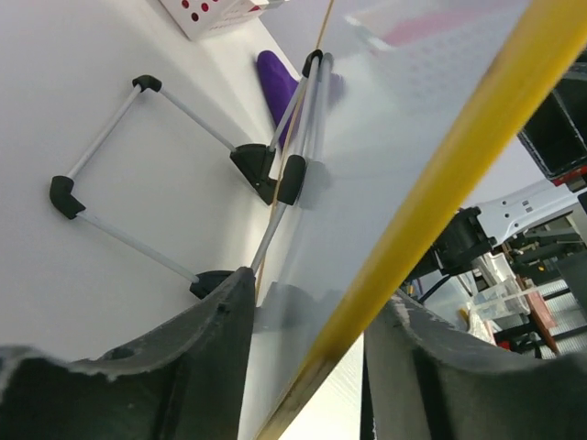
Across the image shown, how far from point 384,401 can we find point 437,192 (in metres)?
0.049

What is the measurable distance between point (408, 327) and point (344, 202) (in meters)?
0.038

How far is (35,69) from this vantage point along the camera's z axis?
257 millimetres

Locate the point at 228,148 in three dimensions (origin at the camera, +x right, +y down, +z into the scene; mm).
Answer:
(-64, -72, 399)

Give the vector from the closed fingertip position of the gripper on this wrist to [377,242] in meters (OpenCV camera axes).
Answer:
(0.010, -0.015, -0.076)

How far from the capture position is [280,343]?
5.11 inches

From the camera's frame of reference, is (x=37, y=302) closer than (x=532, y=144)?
Yes

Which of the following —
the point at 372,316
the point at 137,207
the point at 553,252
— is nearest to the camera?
the point at 372,316

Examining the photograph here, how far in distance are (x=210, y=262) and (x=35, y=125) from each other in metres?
0.140

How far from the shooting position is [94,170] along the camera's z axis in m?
0.256

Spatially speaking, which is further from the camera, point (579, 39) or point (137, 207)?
point (137, 207)

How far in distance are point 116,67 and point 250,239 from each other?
6.97 inches

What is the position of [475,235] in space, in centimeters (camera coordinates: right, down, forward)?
(25.2, 2.1, 53.4)

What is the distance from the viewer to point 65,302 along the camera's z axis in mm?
204

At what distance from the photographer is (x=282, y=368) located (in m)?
0.114

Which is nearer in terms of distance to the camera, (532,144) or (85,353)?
(85,353)

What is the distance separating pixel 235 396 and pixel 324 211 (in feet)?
0.200

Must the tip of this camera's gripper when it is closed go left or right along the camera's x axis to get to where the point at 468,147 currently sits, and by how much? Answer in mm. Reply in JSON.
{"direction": "right", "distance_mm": 20}

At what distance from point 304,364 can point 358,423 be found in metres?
0.307

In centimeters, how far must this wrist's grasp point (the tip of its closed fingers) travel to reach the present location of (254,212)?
23.9

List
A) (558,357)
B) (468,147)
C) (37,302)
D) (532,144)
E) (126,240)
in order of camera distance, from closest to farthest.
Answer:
(558,357), (468,147), (37,302), (532,144), (126,240)

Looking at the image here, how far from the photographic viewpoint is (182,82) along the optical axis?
0.387 m

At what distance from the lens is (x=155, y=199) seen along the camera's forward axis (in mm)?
287

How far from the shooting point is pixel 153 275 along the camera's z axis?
255 millimetres

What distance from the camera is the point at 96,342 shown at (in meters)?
0.206

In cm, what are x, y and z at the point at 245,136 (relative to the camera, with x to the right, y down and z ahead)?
(-5.3, -9.3, 44.0)

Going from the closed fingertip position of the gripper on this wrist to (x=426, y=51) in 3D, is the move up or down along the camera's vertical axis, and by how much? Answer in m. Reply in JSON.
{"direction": "up", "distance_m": 0.054}
